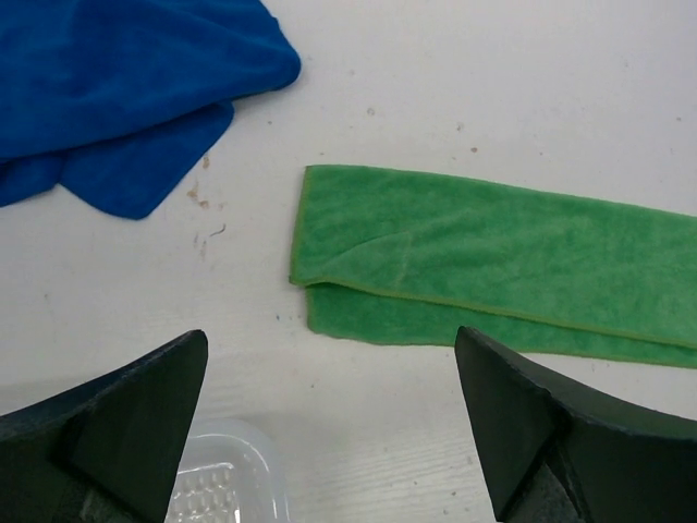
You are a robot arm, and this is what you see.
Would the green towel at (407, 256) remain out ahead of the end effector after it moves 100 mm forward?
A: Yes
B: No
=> A
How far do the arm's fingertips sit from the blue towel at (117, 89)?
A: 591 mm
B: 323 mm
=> B
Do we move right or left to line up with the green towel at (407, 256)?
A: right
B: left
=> A
